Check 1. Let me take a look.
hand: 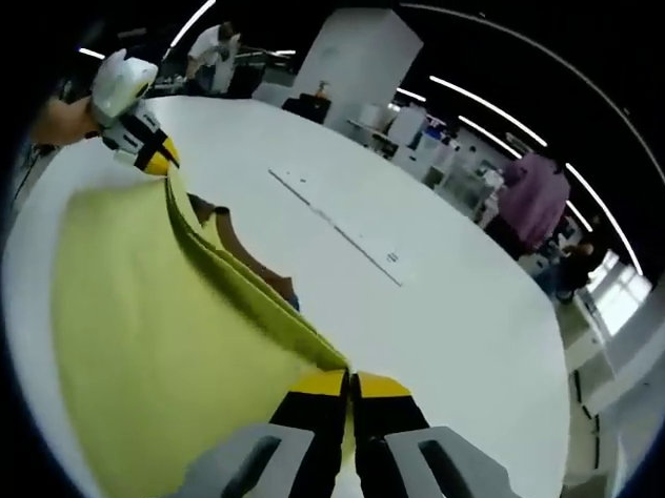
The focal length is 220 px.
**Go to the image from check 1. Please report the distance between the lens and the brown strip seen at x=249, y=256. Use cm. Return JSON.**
{"estimate_cm": 19.4}

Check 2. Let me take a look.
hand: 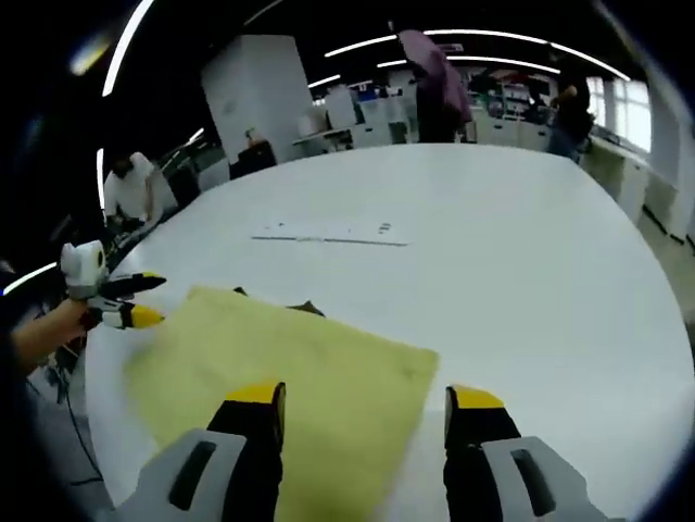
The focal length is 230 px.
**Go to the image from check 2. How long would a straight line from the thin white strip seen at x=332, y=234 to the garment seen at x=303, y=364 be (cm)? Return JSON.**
{"estimate_cm": 20.1}

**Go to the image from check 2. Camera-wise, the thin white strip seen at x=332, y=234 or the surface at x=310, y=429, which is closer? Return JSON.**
{"estimate": "surface at x=310, y=429"}

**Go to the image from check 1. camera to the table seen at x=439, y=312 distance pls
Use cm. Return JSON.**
{"estimate_cm": 23.3}

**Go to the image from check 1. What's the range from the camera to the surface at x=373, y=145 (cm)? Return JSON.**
{"estimate_cm": 282.1}

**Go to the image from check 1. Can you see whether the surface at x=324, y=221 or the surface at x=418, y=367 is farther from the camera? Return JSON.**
{"estimate": "surface at x=324, y=221"}

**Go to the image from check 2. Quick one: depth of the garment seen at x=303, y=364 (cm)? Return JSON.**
{"estimate_cm": 17.4}

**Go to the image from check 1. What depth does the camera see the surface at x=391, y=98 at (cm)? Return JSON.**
{"estimate_cm": 269.6}

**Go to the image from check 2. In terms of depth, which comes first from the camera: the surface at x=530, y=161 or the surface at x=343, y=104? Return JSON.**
{"estimate": "surface at x=530, y=161"}

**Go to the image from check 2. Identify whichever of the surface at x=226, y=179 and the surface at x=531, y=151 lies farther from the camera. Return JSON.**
{"estimate": "surface at x=226, y=179"}

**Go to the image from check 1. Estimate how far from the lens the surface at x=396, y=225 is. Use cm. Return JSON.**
{"estimate_cm": 36.9}

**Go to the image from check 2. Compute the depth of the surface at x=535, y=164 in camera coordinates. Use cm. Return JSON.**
{"estimate_cm": 40.6}

